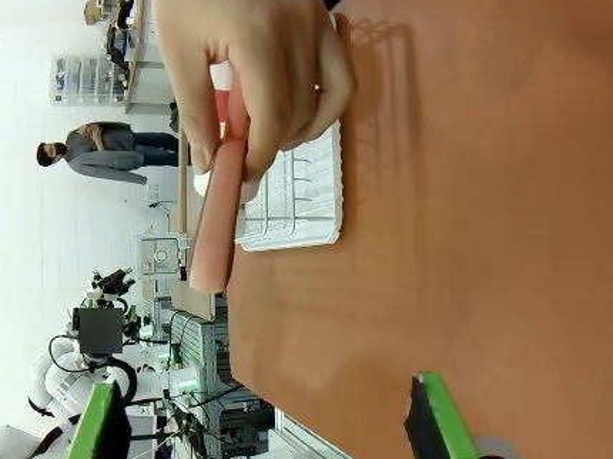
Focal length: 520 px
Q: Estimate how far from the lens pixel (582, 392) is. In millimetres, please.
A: 314mm
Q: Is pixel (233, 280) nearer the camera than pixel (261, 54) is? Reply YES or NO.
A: NO
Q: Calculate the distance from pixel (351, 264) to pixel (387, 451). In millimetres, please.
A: 228mm
